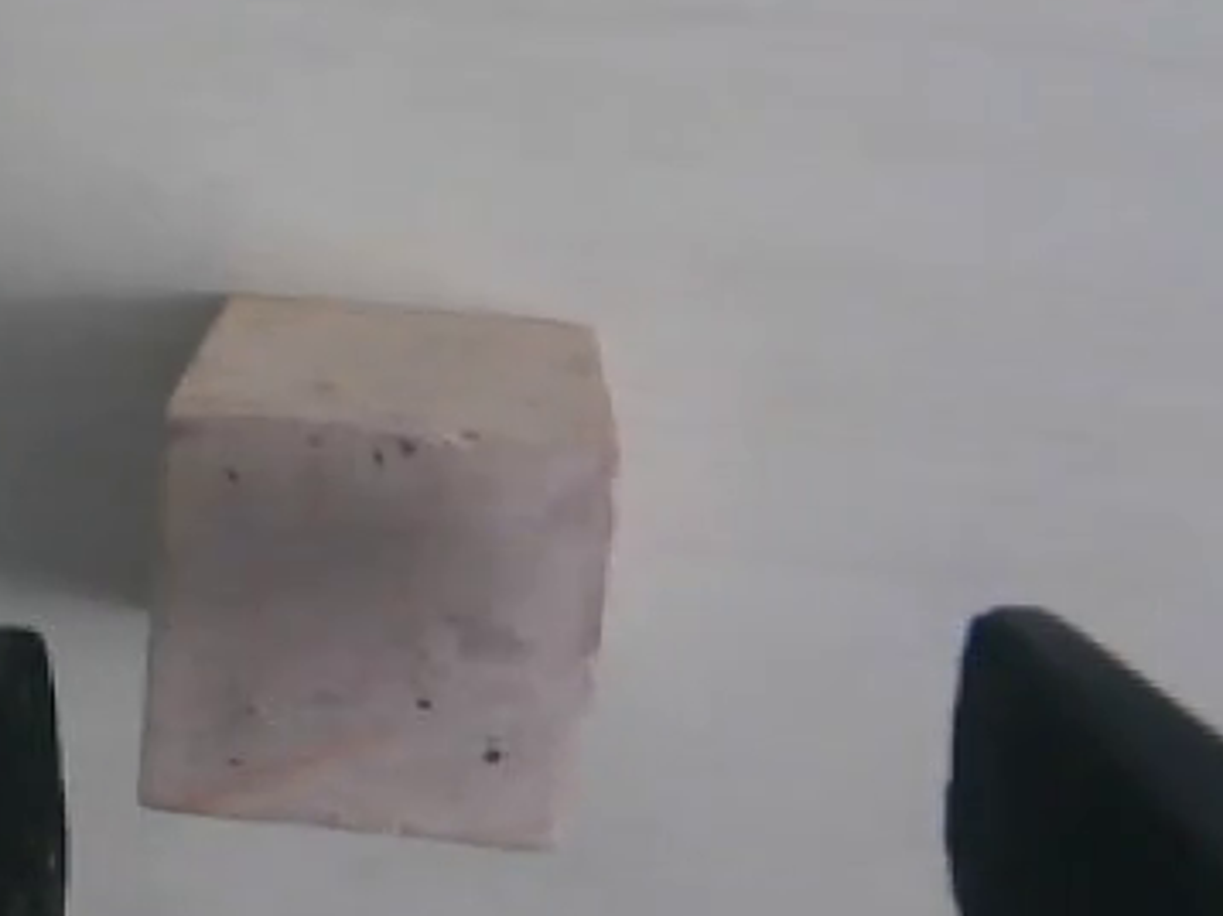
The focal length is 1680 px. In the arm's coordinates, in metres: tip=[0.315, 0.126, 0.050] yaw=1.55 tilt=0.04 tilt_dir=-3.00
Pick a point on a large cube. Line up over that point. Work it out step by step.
Large cube: at (391, 476)
Where the gripper would land: (503, 568)
Offset right in the image ≈ -0.009 m
Offset up in the image ≈ 0.008 m
Image right, in the arm's axes = (cos(yaw), sin(yaw)) = (cos(1.55), sin(1.55)) = (0.021, 1.000)
Image up, in the arm's axes = (-sin(yaw), cos(yaw)) = (-1.000, 0.021)
Move = offset right × image right + offset up × image up = -0.009 × (0.021, 1.000) + 0.008 × (-1.000, 0.021) = (-0.008, -0.009) m
New position = tip + move = (0.315, 0.126) + (-0.008, -0.009) = (0.307, 0.117) m
Length of the move = √((-0.008)² + (-0.009)²) = 0.012 m
Lined up before moving (within 0.02 m)? 0.012 < 0.02, so yes
